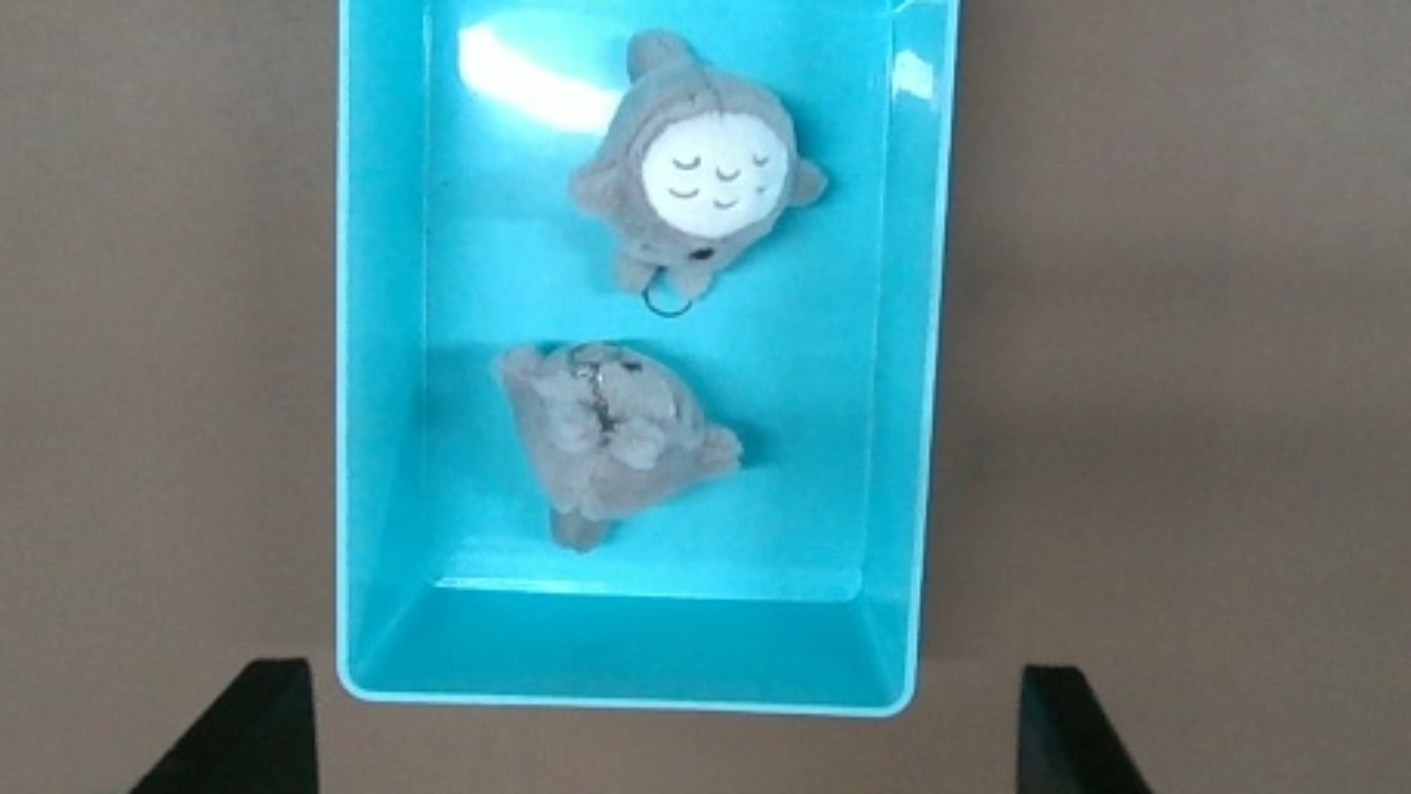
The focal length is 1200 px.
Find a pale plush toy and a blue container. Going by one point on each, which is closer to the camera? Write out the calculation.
Pale plush toy: at (619, 437), depth ~ 50.3 cm
Blue container: at (754, 594), depth ~ 60.0 cm
Depths: 50.3 < 60.0
Closer: pale plush toy
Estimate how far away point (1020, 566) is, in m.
0.600
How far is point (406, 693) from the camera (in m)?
0.501
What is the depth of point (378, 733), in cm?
60.4
